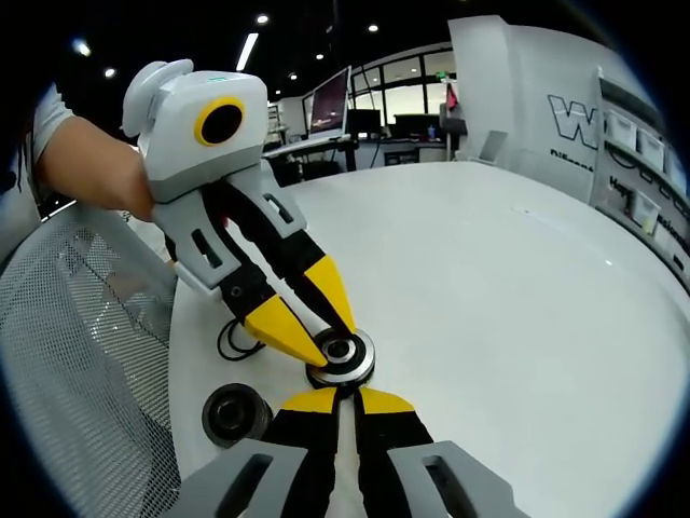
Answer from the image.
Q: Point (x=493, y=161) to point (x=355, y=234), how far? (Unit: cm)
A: 202.9 centimeters
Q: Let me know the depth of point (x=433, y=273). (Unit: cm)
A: 21.4 centimeters
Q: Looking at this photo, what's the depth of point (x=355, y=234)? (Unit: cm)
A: 29.3 centimeters
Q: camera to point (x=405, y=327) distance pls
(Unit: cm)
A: 16.4 centimeters
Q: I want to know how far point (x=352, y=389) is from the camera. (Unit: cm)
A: 11.9 centimeters
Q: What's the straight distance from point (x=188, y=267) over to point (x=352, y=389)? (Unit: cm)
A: 10.9 centimeters
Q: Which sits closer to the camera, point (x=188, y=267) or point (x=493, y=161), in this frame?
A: Point (x=188, y=267)
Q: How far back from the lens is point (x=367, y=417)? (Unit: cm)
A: 7.9 centimeters
